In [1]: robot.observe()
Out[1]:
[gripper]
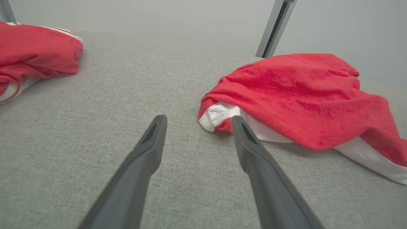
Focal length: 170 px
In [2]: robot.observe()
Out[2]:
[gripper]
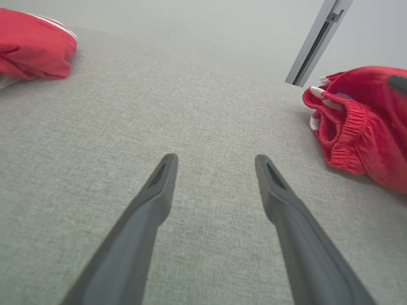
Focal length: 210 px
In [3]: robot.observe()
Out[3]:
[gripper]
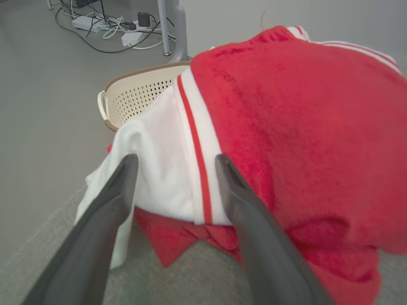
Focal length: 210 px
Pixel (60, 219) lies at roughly 141 mm from the camera.
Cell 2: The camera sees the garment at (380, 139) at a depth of 174 mm.
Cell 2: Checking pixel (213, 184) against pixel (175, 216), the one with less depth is pixel (175, 216).
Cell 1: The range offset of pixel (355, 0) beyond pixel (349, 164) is 374 mm.
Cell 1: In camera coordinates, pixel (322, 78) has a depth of 222 mm.
